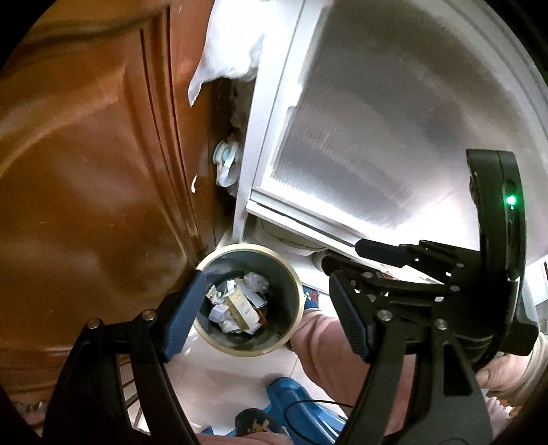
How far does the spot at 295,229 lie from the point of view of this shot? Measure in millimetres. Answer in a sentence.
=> The photo places the spot at 295,229 at a depth of 309 millimetres.
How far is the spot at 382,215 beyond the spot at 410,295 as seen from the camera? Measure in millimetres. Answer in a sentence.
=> The camera's distance to the spot at 382,215 is greater than its distance to the spot at 410,295 by 162 millimetres.
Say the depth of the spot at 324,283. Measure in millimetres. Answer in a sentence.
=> The distance from the camera to the spot at 324,283 is 547 millimetres.
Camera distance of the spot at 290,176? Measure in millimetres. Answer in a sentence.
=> The distance from the camera to the spot at 290,176 is 255 millimetres.
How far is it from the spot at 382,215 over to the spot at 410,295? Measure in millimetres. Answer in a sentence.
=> The Euclidean distance from the spot at 382,215 to the spot at 410,295 measures 183 millimetres.
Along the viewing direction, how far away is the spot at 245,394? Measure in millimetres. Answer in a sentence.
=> From the lens, the spot at 245,394 is about 452 millimetres away.
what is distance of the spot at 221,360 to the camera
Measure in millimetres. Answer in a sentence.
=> Along the camera's viewing axis, the spot at 221,360 is 507 millimetres out.
